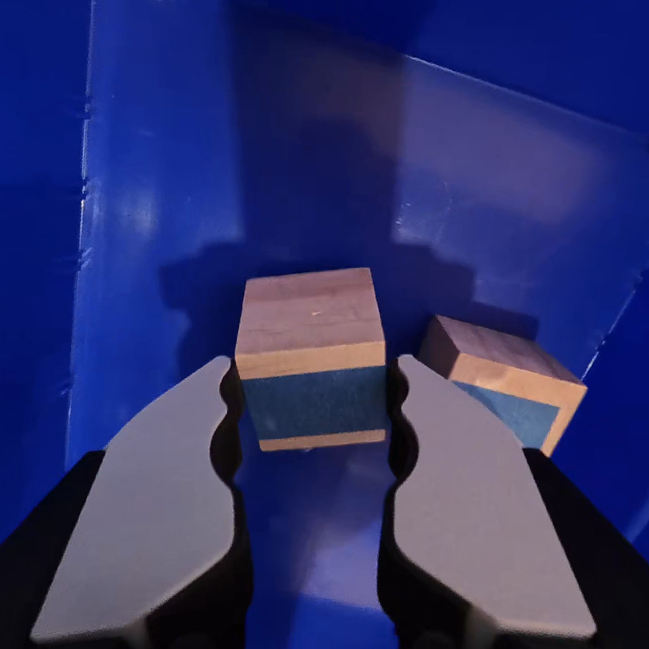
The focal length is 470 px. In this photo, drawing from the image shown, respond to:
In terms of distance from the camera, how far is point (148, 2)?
0.465 ft

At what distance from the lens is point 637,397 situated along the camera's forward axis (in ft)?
0.482

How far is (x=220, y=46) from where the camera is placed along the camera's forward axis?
144 millimetres

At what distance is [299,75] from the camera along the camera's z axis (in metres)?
0.146

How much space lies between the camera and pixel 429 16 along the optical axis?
0.395 feet

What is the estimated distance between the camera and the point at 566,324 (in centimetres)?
16.6

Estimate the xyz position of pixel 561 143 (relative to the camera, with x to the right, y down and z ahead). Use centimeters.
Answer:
(7.0, -5.2, 15.0)

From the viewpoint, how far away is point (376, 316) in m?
0.128

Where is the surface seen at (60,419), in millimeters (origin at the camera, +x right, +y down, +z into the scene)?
(-99, 37, 171)

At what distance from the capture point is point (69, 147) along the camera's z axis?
14.5 centimetres

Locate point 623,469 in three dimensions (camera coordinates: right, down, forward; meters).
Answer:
(0.094, 0.047, 0.143)

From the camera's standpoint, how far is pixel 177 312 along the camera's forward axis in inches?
6.58
